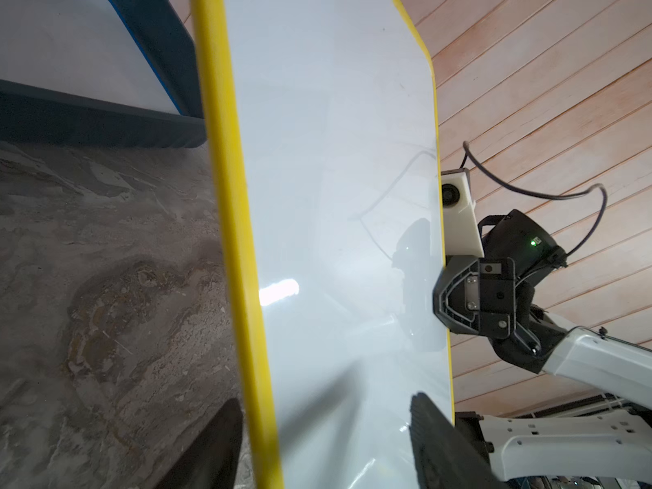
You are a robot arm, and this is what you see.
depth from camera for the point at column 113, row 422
17.7 cm
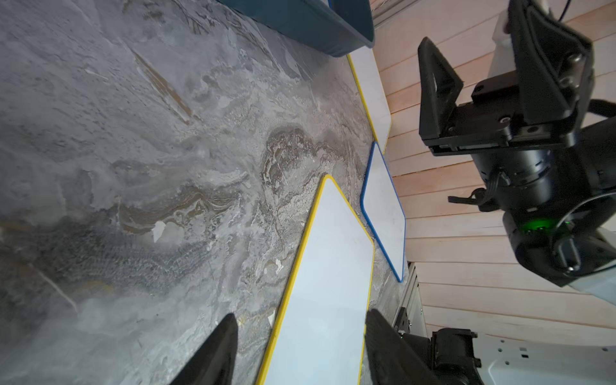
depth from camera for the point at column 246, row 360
18.0 cm
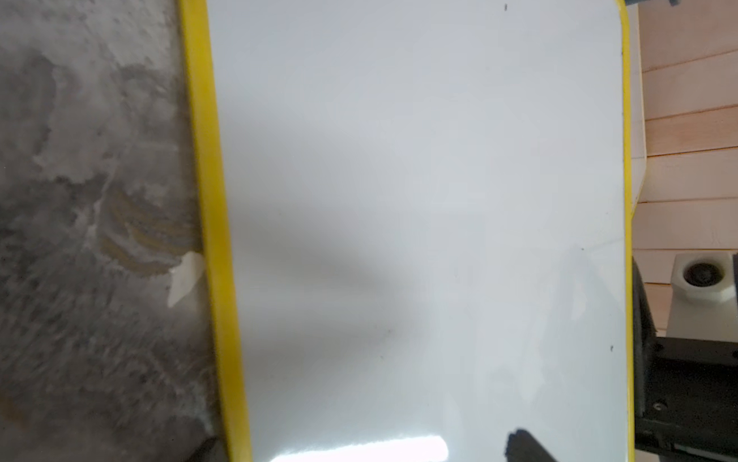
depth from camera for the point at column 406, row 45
12.5 cm
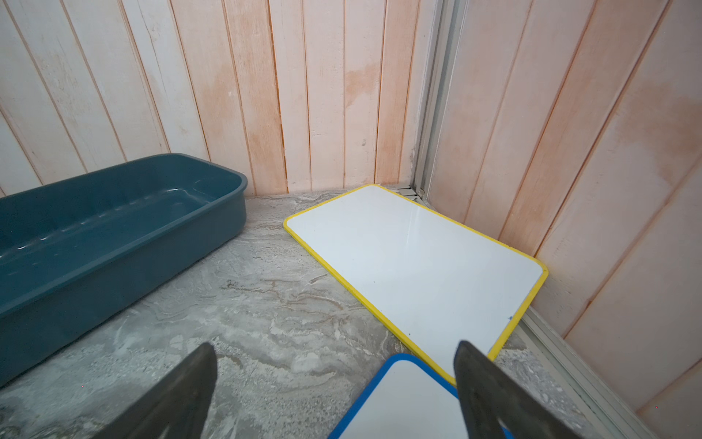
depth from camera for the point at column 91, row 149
42.7 cm
